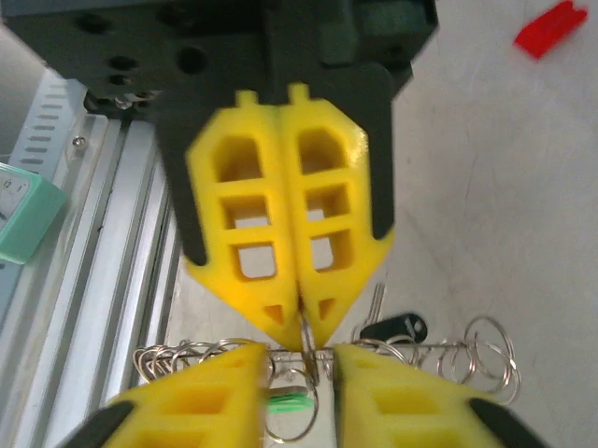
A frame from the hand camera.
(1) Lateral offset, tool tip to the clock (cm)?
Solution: Left: 18.2 centimetres
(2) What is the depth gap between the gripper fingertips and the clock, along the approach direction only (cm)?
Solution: 16.2 centimetres
